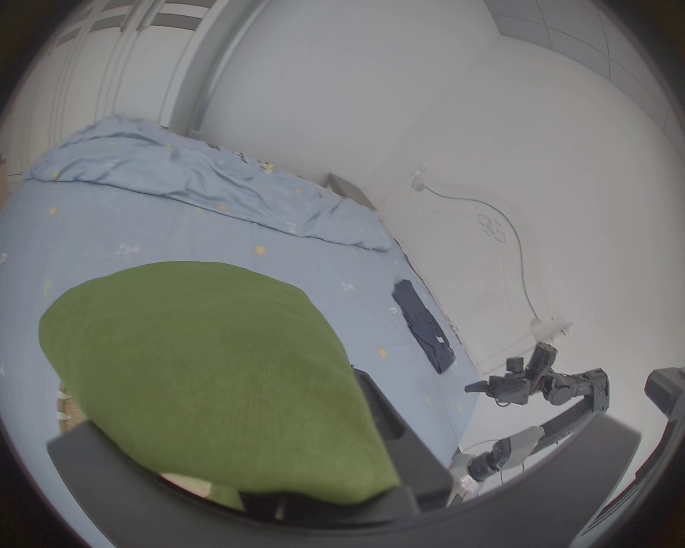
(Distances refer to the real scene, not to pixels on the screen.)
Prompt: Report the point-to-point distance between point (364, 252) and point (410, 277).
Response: 0.363 m

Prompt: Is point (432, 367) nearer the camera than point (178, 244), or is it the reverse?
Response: Point (178, 244)

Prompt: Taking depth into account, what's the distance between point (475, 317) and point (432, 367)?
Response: 0.537 m

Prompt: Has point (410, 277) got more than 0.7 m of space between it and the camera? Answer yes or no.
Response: Yes

